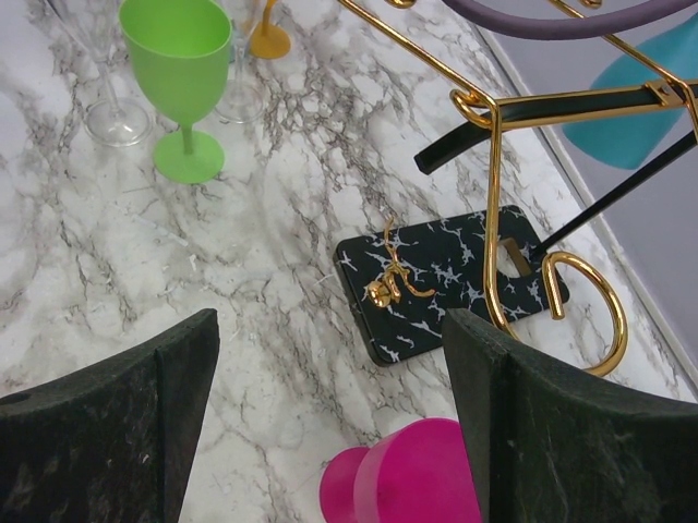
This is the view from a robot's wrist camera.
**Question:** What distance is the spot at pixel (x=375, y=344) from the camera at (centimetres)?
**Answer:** That's 42 cm.

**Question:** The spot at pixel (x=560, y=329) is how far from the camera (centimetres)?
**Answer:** Depth: 51 cm.

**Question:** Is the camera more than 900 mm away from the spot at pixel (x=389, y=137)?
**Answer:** nope

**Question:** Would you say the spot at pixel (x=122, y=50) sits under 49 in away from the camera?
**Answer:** yep

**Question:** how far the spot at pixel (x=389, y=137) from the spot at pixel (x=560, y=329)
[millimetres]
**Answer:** About 322 mm, straight-line.

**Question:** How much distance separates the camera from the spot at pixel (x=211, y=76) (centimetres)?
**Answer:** Maybe 35 cm.

